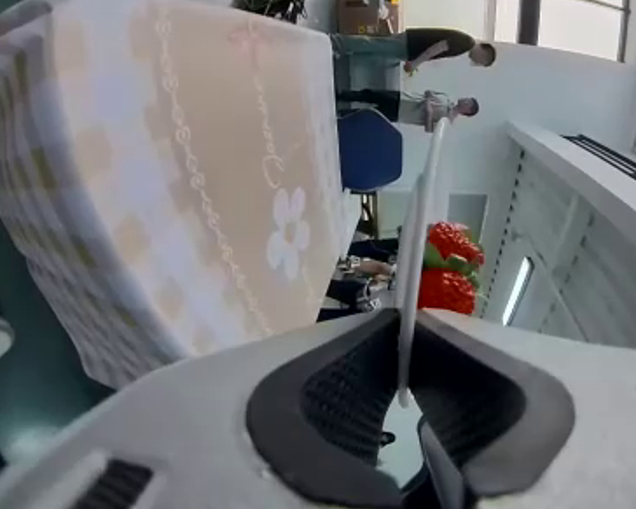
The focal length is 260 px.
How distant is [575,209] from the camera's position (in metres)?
1.646

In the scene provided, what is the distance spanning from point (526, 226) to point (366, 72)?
3232 millimetres

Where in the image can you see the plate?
(418,230)

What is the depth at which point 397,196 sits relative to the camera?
12.425 feet

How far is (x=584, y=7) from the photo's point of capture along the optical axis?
4.475 ft

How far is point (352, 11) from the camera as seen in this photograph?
7.142ft

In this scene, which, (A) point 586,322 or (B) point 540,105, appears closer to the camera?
(A) point 586,322

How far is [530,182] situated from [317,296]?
12.488ft

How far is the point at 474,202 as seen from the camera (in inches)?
148.92

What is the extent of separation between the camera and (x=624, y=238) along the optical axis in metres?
1.225

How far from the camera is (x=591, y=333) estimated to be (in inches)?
68.18

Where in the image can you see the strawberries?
(444, 263)

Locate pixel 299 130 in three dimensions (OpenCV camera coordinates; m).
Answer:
(-0.045, -0.234, 0.482)

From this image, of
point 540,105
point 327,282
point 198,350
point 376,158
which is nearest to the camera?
point 198,350

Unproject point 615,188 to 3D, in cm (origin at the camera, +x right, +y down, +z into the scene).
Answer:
(215.2, -34.3, 110.0)

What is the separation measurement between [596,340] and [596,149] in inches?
103.97

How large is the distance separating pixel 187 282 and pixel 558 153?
304.5 centimetres

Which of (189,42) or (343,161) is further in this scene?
(343,161)

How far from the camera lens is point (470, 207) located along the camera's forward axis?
12.662 ft
